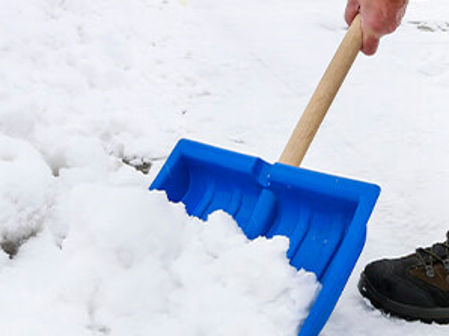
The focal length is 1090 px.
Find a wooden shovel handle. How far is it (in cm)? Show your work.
Location: (323, 95)
Edge pixels: (288, 164), (359, 15)
Apparent span = sqrt((359 - 288)^2 + (164 - 15)^2) = 165 px
True span: about 25.7 cm
Depth = focal length * true span / apparent span = 1090 * 25.7 / 165 = 169.8 cm
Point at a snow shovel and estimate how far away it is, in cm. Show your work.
Location: (287, 195)
Edge pixels: (250, 155), (338, 297)
Apparent span = sqrt((338 - 250)^2 + (297 - 155)^2) = 167 px
True span: about 24.6 cm
Depth = focal length * true span / apparent span = 1090 * 24.6 / 167 = 160.6 cm
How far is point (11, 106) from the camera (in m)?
1.95
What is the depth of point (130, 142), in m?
2.16
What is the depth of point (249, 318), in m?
1.40
